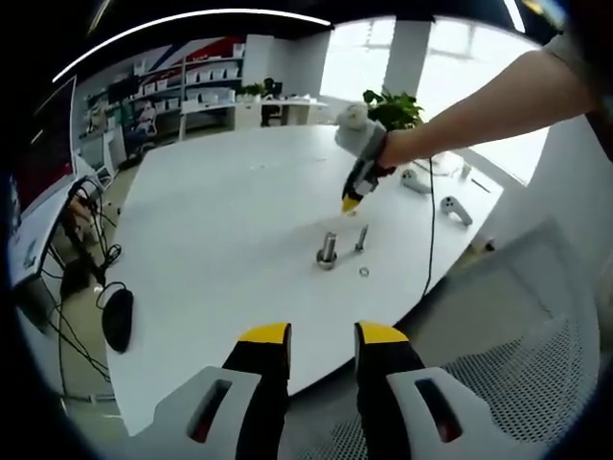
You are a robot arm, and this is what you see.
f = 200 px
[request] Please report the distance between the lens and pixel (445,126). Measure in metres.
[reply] 0.224 metres
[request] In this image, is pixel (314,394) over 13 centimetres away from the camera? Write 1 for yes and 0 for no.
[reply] 1
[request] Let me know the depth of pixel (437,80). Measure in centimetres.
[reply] 183.2 centimetres
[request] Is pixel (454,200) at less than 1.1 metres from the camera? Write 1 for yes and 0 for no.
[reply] 1
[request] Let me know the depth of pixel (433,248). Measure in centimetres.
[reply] 44.0 centimetres
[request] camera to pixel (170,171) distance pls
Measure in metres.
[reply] 0.565 metres
